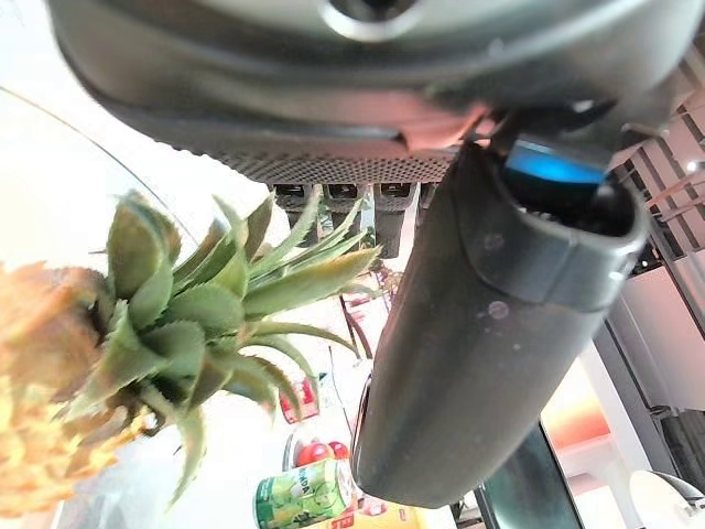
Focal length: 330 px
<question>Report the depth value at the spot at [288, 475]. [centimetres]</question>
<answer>Depth: 35.5 centimetres.</answer>
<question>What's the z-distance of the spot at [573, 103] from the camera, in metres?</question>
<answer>About 0.048 metres.</answer>
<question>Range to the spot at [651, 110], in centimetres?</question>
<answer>That's 4.9 centimetres.</answer>
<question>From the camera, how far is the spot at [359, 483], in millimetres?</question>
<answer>Close to 101 millimetres.</answer>
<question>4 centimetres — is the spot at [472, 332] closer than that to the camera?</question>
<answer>no</answer>
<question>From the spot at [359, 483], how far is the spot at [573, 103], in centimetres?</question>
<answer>Somewhere around 10.7 centimetres.</answer>
